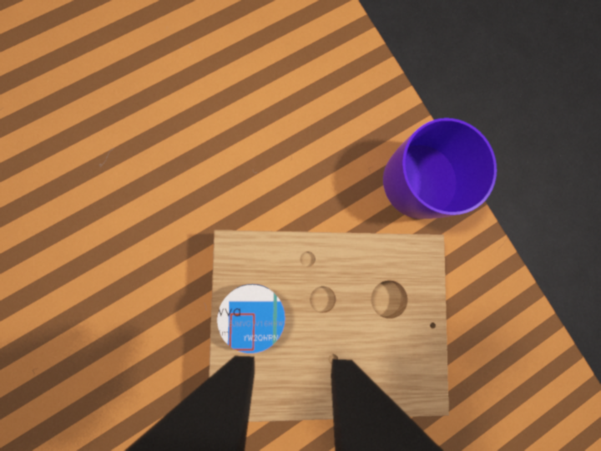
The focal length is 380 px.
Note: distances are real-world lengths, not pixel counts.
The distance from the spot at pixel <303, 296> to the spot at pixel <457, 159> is 0.15m.
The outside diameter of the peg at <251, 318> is 0.04m.
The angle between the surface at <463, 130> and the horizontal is 89°.
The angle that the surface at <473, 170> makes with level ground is 87°.
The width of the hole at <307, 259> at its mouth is 0.01m.
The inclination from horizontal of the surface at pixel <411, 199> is 90°.
